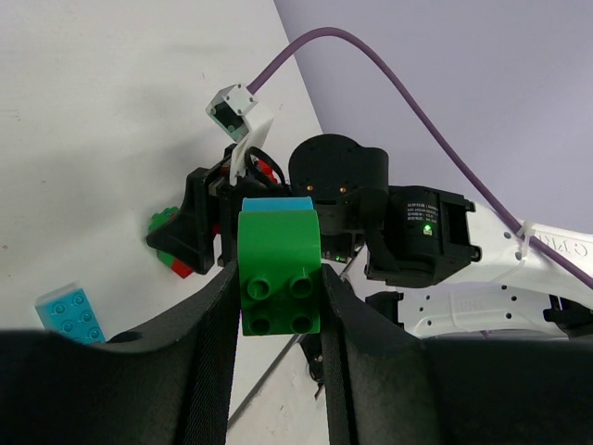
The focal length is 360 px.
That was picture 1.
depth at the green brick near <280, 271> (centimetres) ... 13.3
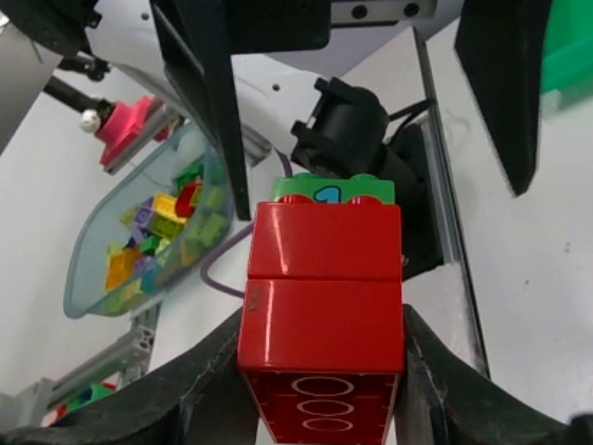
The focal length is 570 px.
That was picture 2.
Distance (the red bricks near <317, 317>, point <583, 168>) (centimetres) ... 40.6
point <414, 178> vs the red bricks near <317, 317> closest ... red bricks near <317, 317>
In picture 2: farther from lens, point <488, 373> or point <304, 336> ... point <488, 373>
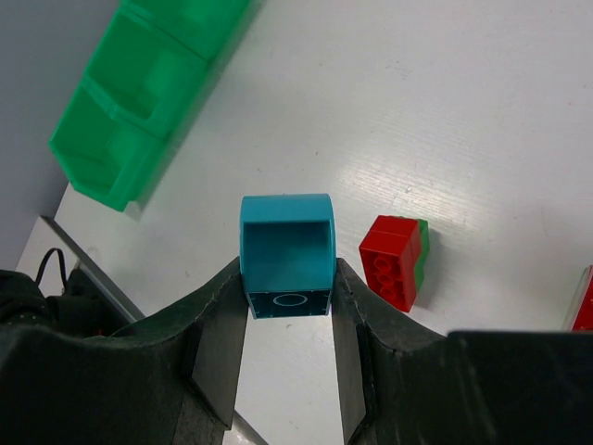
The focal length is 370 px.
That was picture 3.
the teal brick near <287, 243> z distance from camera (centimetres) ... 13.2
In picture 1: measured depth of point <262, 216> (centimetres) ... 13.9
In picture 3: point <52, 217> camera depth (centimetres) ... 70.2
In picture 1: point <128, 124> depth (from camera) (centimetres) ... 39.3
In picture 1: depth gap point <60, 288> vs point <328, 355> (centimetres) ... 19.9
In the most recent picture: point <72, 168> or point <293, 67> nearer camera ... point <293, 67>
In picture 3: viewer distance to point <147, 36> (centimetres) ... 55.7
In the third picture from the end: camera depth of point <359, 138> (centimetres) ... 77.0
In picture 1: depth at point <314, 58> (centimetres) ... 74.6
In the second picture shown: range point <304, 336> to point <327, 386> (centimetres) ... 1.3
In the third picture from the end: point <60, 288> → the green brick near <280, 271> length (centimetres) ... 26.5
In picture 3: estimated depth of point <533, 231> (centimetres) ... 26.8
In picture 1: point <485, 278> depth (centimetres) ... 31.6
